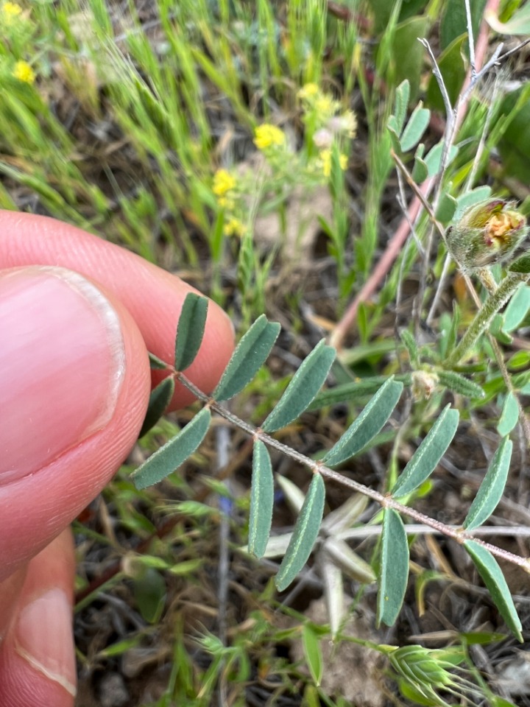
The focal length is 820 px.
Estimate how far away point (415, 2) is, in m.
0.10
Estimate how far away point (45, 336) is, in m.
0.08
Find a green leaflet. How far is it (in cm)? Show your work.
Pixel: (302, 534)
Opposite edges: (282, 590), (322, 478)
Size in the image = √((322 - 282)² + (590 - 478)²) = 119 px
Physical size ≈ 1.1 cm
Distance from the camera = focal length · physical size / size in the image = 820 · 1.1 / 119 = 7.6 cm
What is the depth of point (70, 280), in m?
0.08
